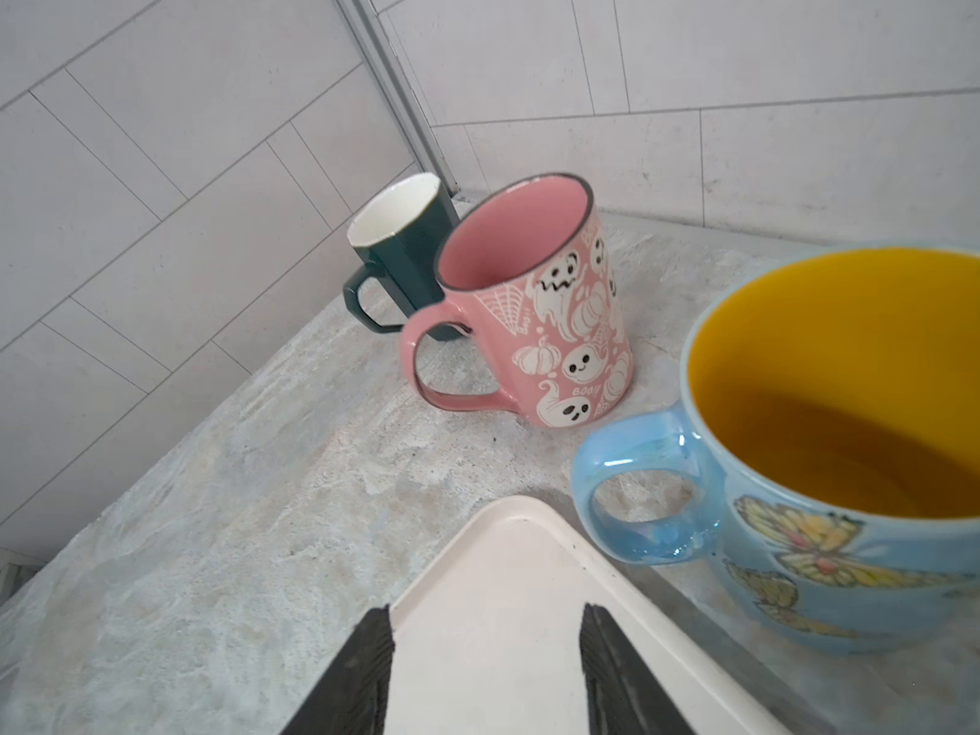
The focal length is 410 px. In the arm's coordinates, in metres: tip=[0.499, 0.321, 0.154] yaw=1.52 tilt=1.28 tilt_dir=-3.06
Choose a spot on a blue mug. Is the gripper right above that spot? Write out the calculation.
Blue mug: at (840, 546)
Where the gripper would land: (597, 724)
Error right in the image ~ 0.082 m
Error up in the image ~ 0.013 m
Image right, in the arm's axes = (cos(yaw), sin(yaw)) = (cos(1.52), sin(1.52)) = (0.051, 0.999)
Image up, in the arm's axes = (-sin(yaw), cos(yaw)) = (-0.999, 0.051)
Move = error right * image right + error up * image up = 0.082 * (0.051, 0.999) + 0.013 * (-0.999, 0.051) = (-0.009, 0.083) m
Goal = tip + move = (0.499, 0.321) + (-0.009, 0.083) = (0.490, 0.404) m
Distance to move = sqrt((-0.009)**2 + 0.083**2) = 0.083 m
Lined up (within 0.02 m)? 0.083 >= 0.02, so no
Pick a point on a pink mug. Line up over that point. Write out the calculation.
Pink mug: at (558, 320)
Where the gripper would land: (597, 724)
Error right in the image ~ 0.029 m (measured in the arm's xy plane; from this camera angle, the point appears left of the landing spot)
Error up in the image ~ 0.137 m
Image right, in the arm's axes = (cos(yaw), sin(yaw)) = (cos(1.52), sin(1.52)) = (0.051, 0.999)
Image up, in the arm's axes = (-sin(yaw), cos(yaw)) = (-0.999, 0.051)
Move = error right * image right + error up * image up = 0.029 * (0.051, 0.999) + 0.137 * (-0.999, 0.051) = (-0.135, 0.036) m
Goal = tip + move = (0.499, 0.321) + (-0.135, 0.036) = (0.364, 0.357) m
Distance to move = sqrt((-0.135)**2 + 0.036**2) = 0.140 m
Lined up before the move (within 0.02 m)? 0.140 >= 0.02, so no
